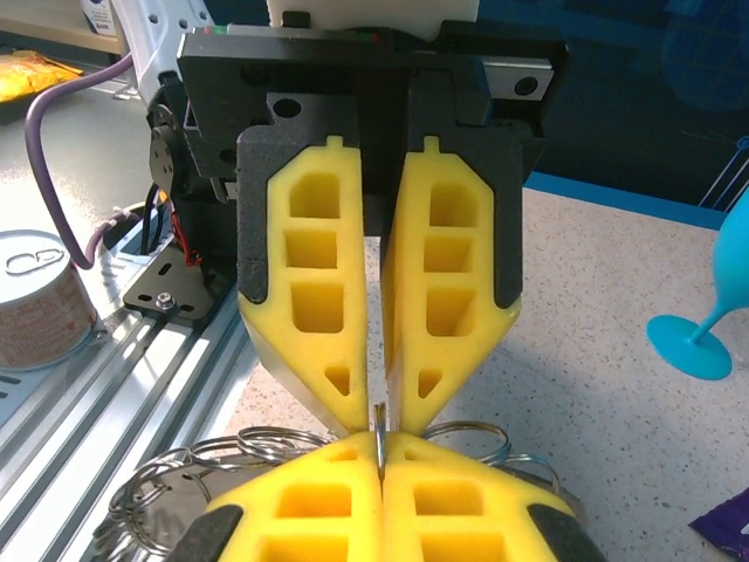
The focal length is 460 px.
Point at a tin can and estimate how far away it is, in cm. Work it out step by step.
Position in the image: (48, 313)
Edges: (48, 233), (48, 364)
Size in the image = 364 − 233 = 131 px
Actual size ≈ 9.0 cm
Depth = focal length × actual size ÷ size in the image = 460 × 9.0 ÷ 131 = 31.6 cm
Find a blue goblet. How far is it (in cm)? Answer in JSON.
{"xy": [685, 342], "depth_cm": 41.2}
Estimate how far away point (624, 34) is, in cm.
52.9
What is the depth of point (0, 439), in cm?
27.4
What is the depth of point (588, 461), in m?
0.318
